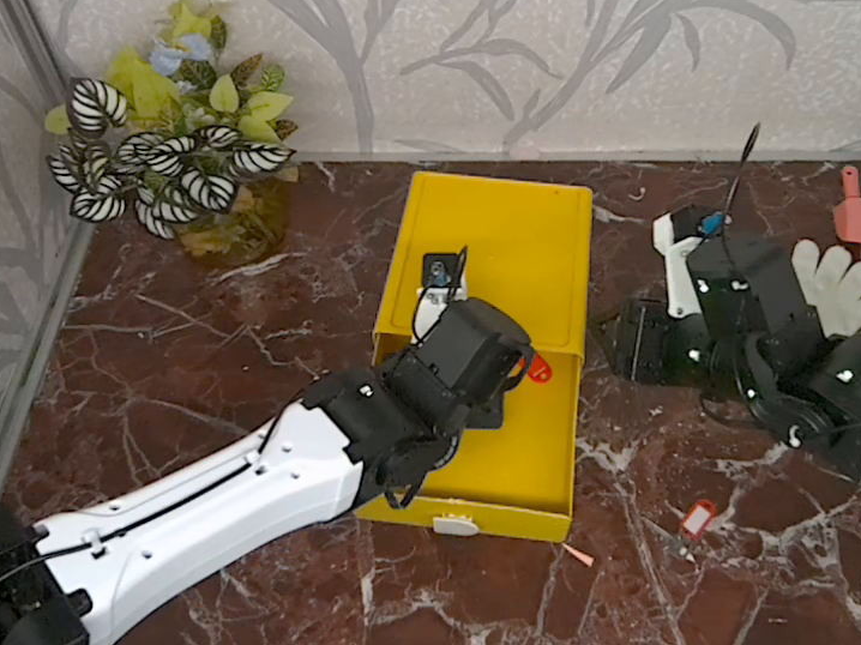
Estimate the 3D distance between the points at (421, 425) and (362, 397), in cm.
4.3
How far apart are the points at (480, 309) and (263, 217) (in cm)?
56.1
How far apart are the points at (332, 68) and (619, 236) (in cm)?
43.5
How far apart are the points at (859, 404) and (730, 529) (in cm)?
41.6
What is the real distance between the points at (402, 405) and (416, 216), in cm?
30.3
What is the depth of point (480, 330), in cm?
60.6
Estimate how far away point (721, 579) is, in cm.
86.9
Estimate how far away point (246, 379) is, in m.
1.009
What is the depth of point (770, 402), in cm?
57.6
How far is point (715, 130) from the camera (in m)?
1.247
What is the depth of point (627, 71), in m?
1.170
